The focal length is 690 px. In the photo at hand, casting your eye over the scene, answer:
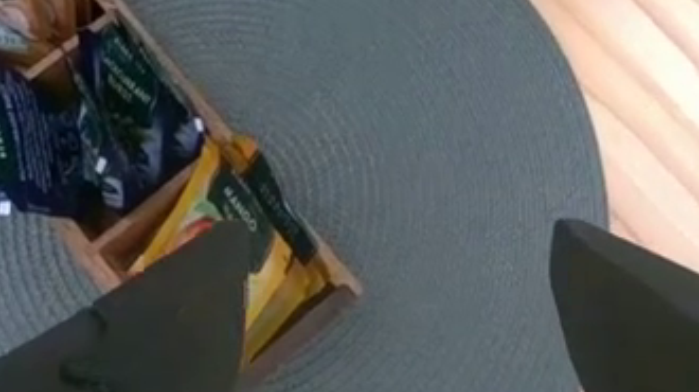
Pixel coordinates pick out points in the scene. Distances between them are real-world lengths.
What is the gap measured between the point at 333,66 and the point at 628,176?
0.155 meters

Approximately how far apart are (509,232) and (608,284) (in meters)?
0.242

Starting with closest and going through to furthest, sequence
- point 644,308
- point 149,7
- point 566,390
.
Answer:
point 644,308 → point 566,390 → point 149,7

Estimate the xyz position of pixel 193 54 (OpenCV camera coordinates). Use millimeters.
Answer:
(-78, -71, 338)

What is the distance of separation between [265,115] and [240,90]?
0.72 inches

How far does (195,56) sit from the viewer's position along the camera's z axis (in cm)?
33.8

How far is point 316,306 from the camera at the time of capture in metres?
0.260

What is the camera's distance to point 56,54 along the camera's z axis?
28.2cm

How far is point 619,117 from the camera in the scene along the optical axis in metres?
0.342

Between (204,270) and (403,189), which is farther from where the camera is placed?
(403,189)

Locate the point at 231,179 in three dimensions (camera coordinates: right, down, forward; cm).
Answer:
(-4.4, -0.7, 25.9)

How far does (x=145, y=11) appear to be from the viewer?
1.116ft

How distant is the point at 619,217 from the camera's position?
334 mm

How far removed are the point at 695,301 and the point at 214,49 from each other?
29.4 cm

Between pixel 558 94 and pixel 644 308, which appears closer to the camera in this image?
pixel 644 308

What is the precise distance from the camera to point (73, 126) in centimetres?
28.3

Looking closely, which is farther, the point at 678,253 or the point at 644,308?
the point at 678,253

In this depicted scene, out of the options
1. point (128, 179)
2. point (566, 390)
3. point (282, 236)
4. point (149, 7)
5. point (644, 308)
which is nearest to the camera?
point (644, 308)

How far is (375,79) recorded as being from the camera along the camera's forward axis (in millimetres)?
339

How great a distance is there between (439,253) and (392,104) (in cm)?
7.5

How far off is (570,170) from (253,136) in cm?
15.5

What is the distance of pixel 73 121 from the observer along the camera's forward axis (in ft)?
0.928

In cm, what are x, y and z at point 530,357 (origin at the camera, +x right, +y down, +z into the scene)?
(8.2, 7.2, 31.9)
